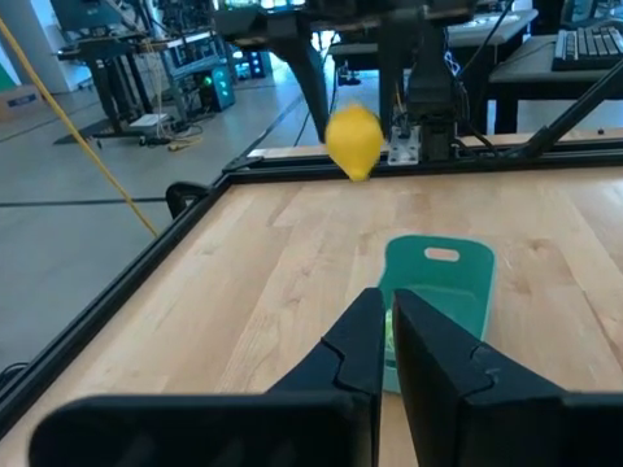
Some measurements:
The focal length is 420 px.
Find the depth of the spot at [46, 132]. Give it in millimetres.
5150 millimetres
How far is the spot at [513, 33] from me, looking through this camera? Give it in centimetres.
101.7 centimetres
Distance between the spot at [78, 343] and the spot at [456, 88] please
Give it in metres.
0.573 metres
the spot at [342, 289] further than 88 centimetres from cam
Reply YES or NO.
NO
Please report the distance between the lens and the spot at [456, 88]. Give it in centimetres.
60.4 centimetres
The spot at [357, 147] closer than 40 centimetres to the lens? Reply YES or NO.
YES
